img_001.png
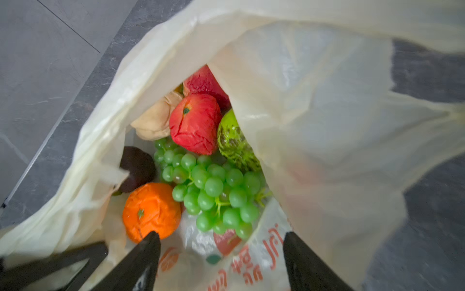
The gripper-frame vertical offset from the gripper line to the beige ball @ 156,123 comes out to two centimetres up.
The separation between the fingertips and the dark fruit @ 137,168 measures eighteen centimetres.
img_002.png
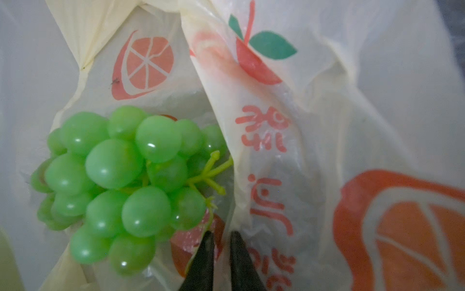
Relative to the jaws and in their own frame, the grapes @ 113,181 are five centimetres left, four centimetres up and zero centimetres forward.
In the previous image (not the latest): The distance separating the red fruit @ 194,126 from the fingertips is eleven centimetres.
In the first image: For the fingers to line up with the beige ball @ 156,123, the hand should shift eight centimetres left.
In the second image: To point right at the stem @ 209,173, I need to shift one centimetre left and three centimetres up.
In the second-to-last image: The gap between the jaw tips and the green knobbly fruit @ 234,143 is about nine centimetres.
